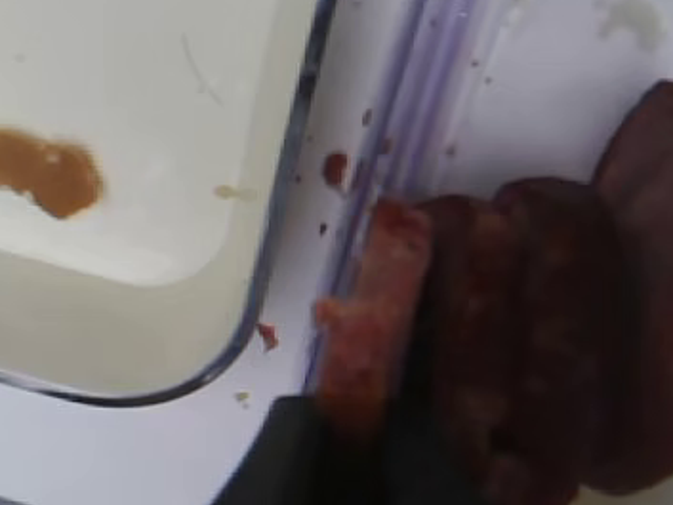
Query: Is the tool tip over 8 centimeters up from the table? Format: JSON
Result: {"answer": false}
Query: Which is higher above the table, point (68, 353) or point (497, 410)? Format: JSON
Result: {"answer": "point (497, 410)"}
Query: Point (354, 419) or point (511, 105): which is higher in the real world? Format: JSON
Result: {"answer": "point (354, 419)"}
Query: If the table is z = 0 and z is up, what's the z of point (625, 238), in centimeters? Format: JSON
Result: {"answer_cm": 3.8}
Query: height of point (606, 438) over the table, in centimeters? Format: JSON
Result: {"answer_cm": 5.4}
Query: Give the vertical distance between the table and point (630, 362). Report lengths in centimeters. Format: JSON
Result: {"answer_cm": 5.2}
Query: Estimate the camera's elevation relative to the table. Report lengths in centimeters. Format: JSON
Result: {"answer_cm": 15.2}
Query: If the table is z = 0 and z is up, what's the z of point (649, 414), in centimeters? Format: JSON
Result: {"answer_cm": 5.5}
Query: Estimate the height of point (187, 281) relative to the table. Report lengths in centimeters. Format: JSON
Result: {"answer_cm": 0.0}
